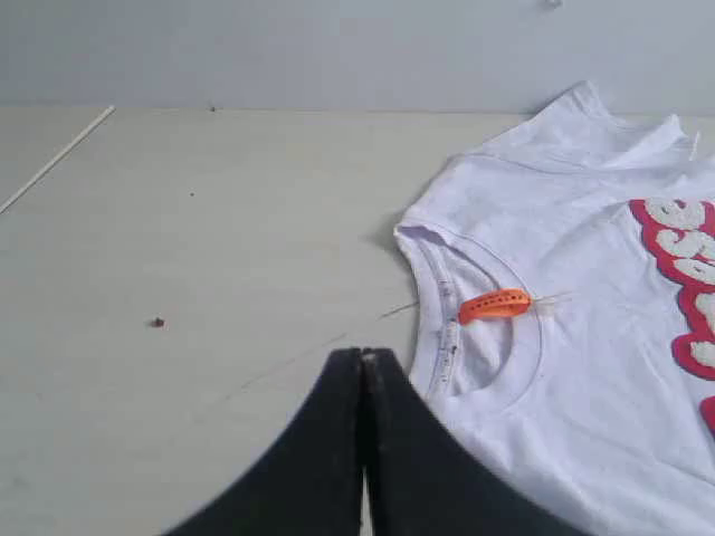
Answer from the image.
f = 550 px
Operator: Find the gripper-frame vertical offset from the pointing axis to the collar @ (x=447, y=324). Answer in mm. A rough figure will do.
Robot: down by 110
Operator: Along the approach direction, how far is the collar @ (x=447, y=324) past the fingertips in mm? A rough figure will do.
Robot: 229
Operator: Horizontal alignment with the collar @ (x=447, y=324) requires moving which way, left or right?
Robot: right
